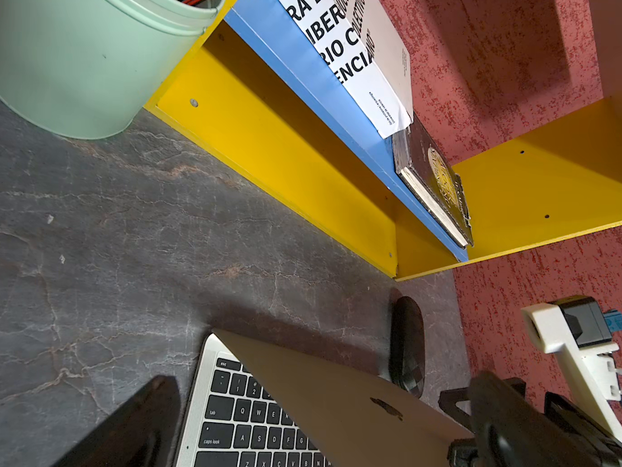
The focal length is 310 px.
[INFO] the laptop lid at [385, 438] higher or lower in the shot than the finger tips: lower
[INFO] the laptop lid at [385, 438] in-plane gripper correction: right by 4.6 cm, down by 15.0 cm
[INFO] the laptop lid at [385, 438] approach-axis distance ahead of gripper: 6.8 cm
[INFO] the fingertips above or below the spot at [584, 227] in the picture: below
